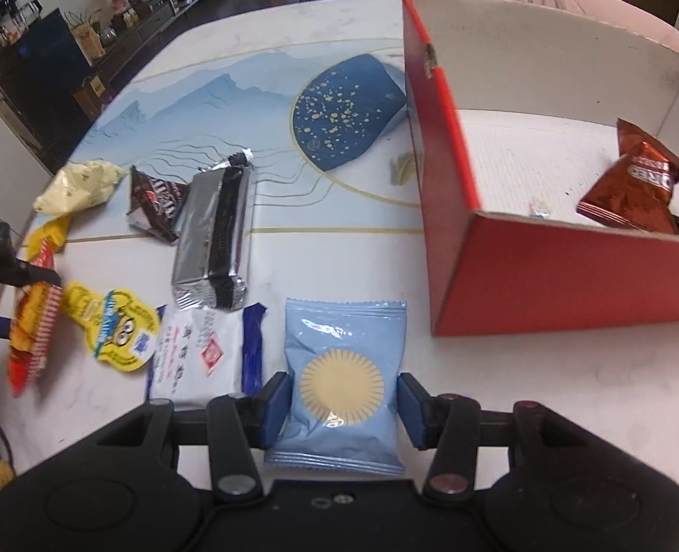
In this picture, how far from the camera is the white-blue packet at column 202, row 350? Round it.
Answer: approx. 19 cm
